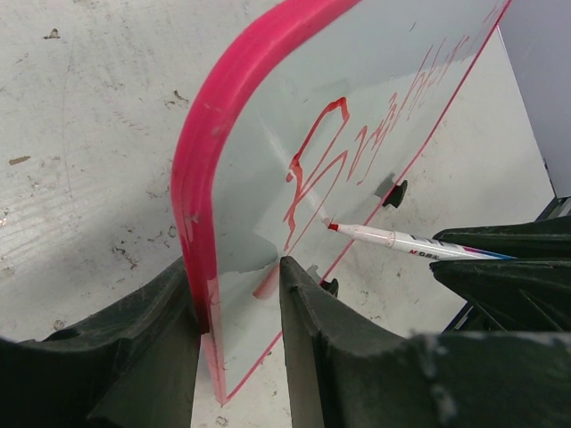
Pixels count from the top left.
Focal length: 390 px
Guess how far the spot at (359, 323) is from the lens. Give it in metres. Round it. 0.08 m
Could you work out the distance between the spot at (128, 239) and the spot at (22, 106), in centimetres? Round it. 11 cm
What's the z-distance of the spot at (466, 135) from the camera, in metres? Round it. 0.55 m
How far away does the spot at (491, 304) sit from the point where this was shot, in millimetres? 207 mm
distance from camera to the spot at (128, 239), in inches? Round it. 11 in
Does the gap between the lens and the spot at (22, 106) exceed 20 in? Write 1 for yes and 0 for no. 0
